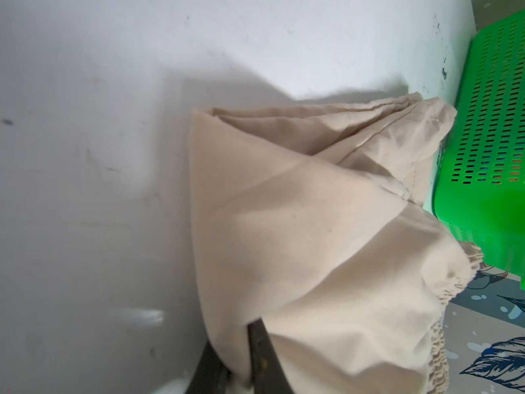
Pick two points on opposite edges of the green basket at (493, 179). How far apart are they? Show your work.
Real span ~ 33.3 cm
Edges: (492, 24), (492, 265)
Span in the image = 265 - 24 = 241 px
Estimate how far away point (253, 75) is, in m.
0.089
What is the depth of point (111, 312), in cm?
7.0
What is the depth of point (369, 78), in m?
0.149
